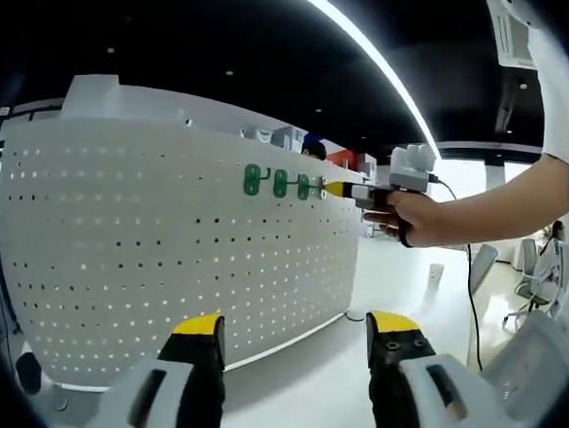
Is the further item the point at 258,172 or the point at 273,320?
the point at 273,320

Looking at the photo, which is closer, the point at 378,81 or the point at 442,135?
the point at 378,81

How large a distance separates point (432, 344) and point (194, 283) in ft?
1.611

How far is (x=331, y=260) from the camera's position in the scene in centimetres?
42.9

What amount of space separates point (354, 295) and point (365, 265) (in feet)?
1.368

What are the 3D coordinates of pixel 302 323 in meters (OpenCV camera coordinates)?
(0.036, 0.228, 0.386)

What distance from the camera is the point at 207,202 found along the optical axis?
24.7 cm

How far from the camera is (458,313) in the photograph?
1.292 ft

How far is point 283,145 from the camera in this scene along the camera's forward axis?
2.820 metres

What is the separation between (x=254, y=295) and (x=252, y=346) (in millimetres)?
106

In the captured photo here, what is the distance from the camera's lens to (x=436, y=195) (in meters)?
4.192

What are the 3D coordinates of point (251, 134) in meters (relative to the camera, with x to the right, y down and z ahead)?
(-0.497, -1.159, 2.835)

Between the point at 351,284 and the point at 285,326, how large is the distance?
23.2 cm

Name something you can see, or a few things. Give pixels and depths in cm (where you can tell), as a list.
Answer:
- white table (299, 392): 22.8 cm
- office chair (523, 279)
- white pegboard mounting plate (154, 244): 20.5 cm
- cable (470, 303)

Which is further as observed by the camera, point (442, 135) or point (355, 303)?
point (442, 135)

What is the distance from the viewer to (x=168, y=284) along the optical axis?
0.216m

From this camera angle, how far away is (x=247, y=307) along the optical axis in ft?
0.968

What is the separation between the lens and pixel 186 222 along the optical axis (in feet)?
0.756
